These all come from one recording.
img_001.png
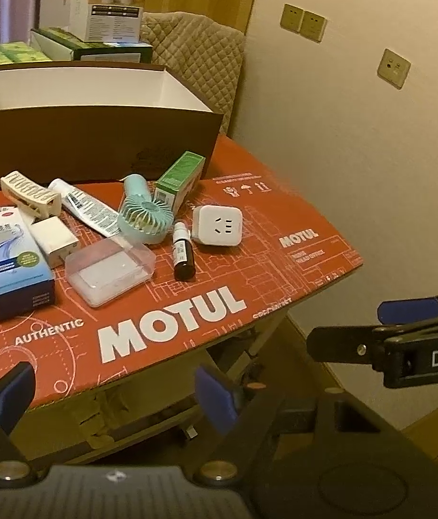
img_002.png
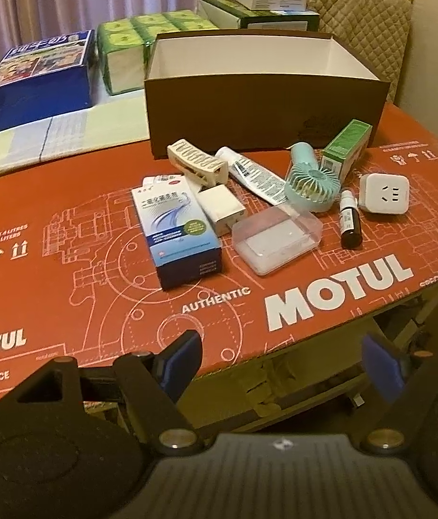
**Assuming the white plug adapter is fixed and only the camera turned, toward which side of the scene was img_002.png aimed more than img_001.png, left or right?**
left

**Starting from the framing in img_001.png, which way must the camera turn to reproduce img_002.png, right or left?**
left

